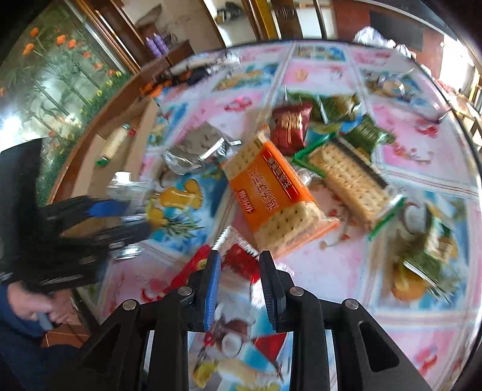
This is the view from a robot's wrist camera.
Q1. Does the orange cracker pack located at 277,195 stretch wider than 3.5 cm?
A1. Yes.

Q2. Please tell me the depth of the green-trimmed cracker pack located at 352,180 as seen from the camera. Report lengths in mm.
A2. About 140 mm.

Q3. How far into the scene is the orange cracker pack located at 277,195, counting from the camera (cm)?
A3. Its depth is about 14.2 cm.

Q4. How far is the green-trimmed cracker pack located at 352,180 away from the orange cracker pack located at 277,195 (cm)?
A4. They're about 7.2 cm apart.

